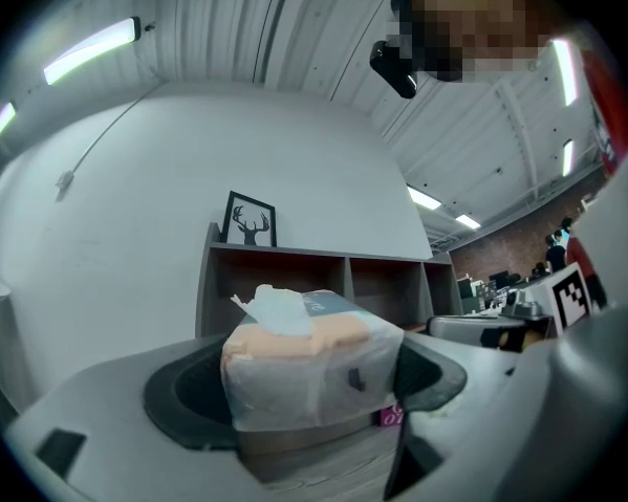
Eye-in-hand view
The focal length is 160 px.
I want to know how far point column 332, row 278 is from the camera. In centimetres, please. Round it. 42
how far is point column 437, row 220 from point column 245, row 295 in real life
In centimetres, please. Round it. 424
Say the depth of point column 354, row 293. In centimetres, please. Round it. 50
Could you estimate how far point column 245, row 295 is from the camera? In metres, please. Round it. 0.38
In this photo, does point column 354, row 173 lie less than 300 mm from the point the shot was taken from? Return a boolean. False
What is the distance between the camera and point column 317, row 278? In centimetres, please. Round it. 47
